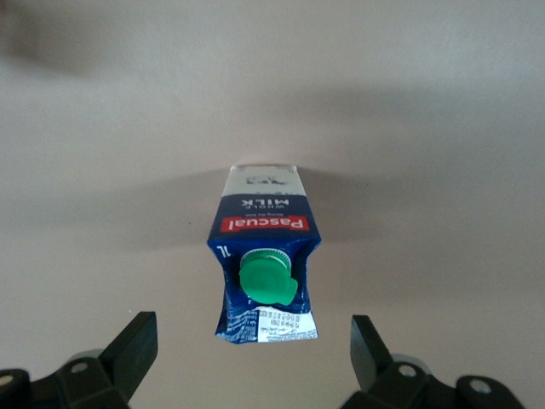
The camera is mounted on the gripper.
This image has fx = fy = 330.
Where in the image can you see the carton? (265, 264)
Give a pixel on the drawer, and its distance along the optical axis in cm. I can't see the drawer here.
